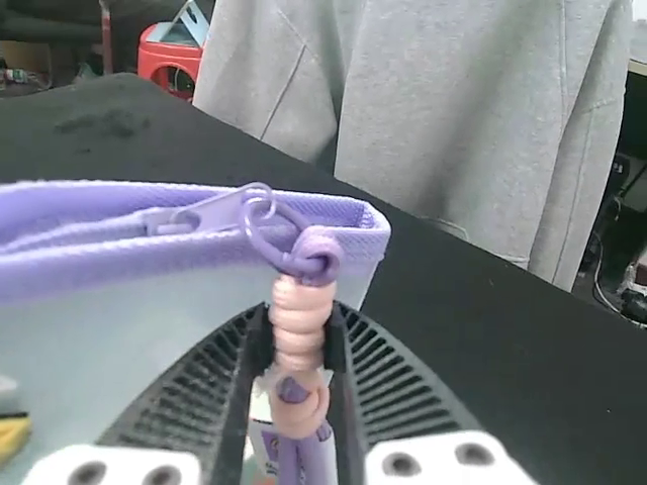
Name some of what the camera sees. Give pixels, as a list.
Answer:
- zipper slider (203,214)

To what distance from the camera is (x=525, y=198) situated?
1.814 ft

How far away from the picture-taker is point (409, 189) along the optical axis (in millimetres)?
626

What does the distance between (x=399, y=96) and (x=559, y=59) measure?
181mm

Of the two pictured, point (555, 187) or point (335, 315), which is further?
point (555, 187)

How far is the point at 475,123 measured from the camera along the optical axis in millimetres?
562

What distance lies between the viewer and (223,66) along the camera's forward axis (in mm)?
633

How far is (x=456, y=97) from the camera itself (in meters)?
0.556

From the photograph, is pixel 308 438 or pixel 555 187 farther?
pixel 555 187

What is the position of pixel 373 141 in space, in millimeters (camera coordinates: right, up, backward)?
(57, 136, -613)

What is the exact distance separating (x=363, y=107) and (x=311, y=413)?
51.7cm

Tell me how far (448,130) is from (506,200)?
0.114 meters

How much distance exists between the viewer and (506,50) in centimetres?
51.2

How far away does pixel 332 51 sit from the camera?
0.583 meters

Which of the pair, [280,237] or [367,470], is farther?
[280,237]

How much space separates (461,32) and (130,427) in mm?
545

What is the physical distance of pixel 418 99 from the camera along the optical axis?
572 mm

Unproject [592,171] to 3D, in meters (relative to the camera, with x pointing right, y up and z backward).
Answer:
(0.308, 0.084, -0.538)
